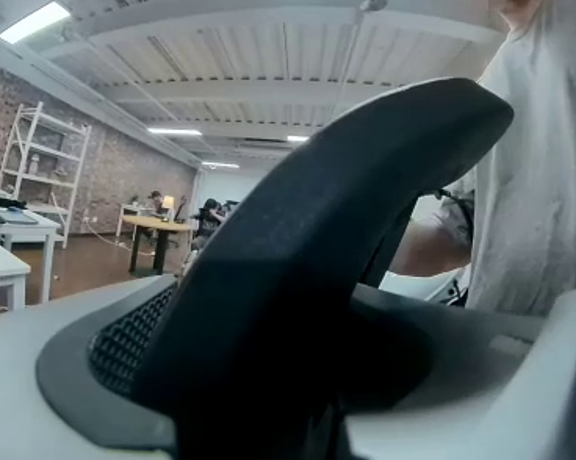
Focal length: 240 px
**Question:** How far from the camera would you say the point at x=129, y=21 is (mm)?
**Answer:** Its depth is about 1298 mm.

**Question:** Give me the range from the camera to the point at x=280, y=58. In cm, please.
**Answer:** The depth is 234.6 cm.

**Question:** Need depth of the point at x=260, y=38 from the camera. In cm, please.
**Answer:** It's 197.8 cm away.

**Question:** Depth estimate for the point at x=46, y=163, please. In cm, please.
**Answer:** About 230.6 cm.

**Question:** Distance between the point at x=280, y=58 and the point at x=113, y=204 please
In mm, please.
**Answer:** Roughly 4369 mm in a straight line.

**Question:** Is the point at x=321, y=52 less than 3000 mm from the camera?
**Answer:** yes

